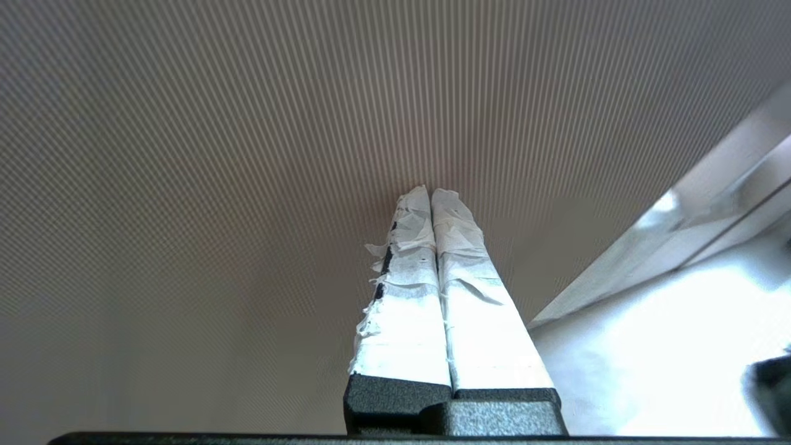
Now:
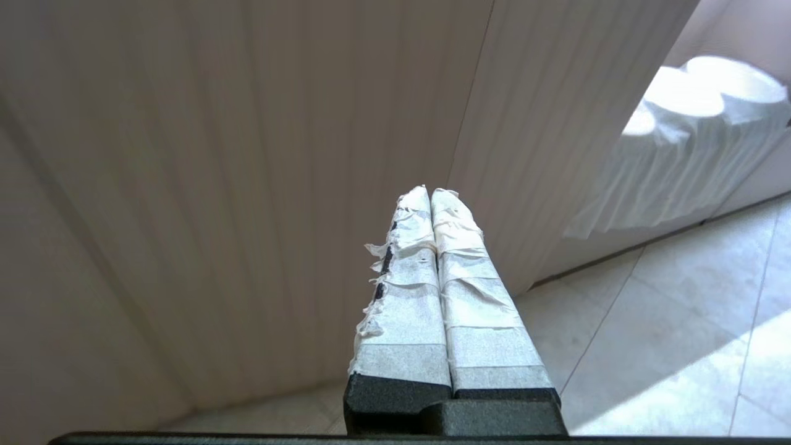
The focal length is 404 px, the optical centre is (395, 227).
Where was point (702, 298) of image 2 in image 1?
[579, 390]
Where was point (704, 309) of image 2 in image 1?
[581, 403]
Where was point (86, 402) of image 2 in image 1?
out of view
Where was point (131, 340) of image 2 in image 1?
out of view
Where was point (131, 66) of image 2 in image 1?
out of view
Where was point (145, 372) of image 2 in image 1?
out of view
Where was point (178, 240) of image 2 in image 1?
out of view
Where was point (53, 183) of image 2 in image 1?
out of view
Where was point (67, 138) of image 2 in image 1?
out of view
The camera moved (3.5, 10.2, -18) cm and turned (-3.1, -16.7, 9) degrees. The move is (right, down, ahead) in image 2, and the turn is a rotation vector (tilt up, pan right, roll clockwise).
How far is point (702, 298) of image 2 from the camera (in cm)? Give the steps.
Match in image 1: (579, 390)
Lens distortion: small
With the camera's turn undone = (579, 390) rotated by (3.1, 16.7, -9) degrees = (771, 350)
Shift in x = 771 - 702 = 69 px
Pixels from centre = 771 - 395 = 376 px
Depth = (focal length * move right - pixels from centre * move ahead) / shift = (404 * 3.5 - 376 * (-18)) / 69 = (1414 - (-6768)) / 69 = 8182 / 69 = 118.6 cm
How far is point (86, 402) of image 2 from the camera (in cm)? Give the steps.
Match in image 1: out of view, so can't triangulate
Estimated depth ~ 60.4 cm
